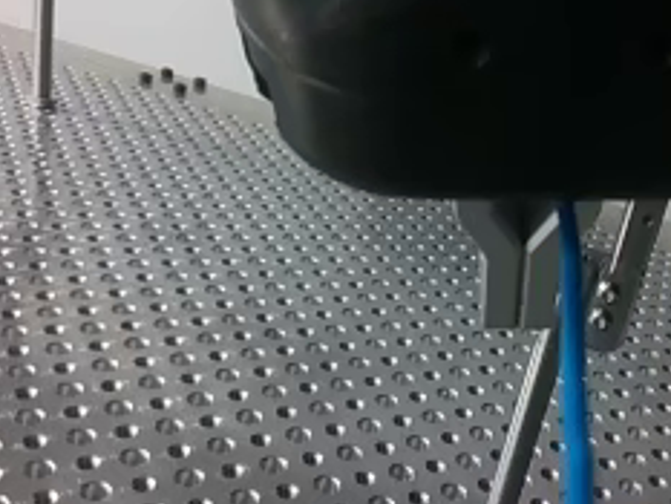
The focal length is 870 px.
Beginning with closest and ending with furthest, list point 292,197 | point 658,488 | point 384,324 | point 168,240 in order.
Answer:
point 658,488
point 384,324
point 168,240
point 292,197

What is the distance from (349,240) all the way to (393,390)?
0.15 m

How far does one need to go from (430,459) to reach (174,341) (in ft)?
0.39

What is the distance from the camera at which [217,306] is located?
40.7 centimetres

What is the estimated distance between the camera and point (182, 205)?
50.2cm

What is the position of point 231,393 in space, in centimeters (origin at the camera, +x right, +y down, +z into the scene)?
(-3.9, 5.4, 34.2)

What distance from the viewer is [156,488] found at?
11.27 inches

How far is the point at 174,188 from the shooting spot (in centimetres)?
52.1

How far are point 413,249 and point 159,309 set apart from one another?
160mm

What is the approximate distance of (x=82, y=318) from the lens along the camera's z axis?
0.38 meters

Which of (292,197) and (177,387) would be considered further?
(292,197)

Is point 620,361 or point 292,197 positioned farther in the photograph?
point 292,197

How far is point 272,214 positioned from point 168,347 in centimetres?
16.3

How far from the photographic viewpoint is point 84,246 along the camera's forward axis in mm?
435

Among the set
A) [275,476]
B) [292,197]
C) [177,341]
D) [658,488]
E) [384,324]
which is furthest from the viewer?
[292,197]

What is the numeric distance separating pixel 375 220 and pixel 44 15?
0.830 ft

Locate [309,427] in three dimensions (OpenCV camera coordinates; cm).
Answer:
(-0.9, 6.5, 32.6)

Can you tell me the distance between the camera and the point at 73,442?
1.011ft

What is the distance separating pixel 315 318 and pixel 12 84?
356 mm

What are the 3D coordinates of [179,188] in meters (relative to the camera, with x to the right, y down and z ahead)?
(-0.089, -0.037, 0.523)

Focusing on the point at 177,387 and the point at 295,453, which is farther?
the point at 177,387

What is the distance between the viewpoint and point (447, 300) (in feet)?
1.45

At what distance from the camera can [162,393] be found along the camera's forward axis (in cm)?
33.4
